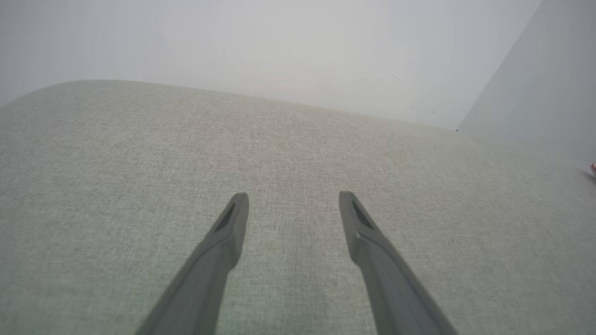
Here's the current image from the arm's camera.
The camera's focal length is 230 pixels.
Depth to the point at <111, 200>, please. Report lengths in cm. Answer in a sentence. That's 15.8 centimeters.
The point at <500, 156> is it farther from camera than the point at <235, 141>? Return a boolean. True
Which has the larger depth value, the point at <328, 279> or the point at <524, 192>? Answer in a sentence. The point at <524, 192> is deeper.
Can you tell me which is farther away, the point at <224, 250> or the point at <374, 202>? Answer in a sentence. The point at <374, 202> is the farther one.
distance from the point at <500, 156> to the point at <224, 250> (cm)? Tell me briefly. Around 33.9 centimeters, point to point.
